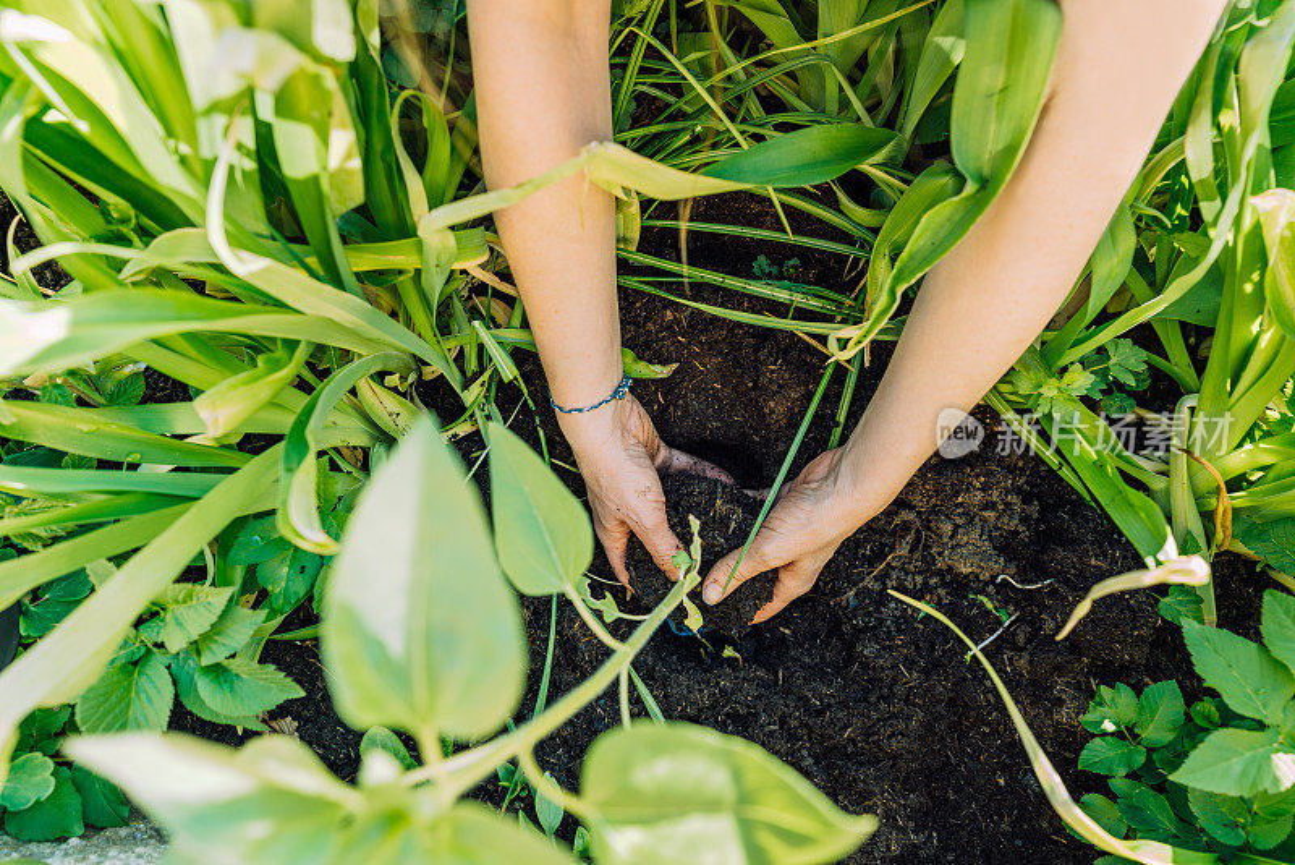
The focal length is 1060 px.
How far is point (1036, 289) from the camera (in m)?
0.643
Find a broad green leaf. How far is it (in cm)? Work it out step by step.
Location: (421, 603)
Edges: (415, 425), (431, 739)
Apparent size = sqrt((431 - 415)^2 + (739 - 425)^2) = 314 px
True size ≈ 11.3 cm
Depth = focal length * true size / apparent size = 1060 * 11.3 / 314 = 38.1 cm
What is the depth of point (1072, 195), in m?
0.604
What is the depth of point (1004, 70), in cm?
59.9
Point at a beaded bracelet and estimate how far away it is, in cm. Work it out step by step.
Location: (598, 404)
Edges: (556, 410), (628, 389)
Apparent size = sqrt((628 - 556)^2 + (410 - 389)^2) = 75 px
True size ≈ 5.8 cm
Depth = focal length * true size / apparent size = 1060 * 5.8 / 75 = 82.0 cm
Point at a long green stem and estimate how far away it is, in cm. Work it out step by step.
Location: (551, 718)
Edges: (441, 789), (700, 579)
Apparent size = sqrt((700 - 441)^2 + (789 - 579)^2) = 333 px
True size ≈ 13.6 cm
Depth = focal length * true size / apparent size = 1060 * 13.6 / 333 = 43.3 cm
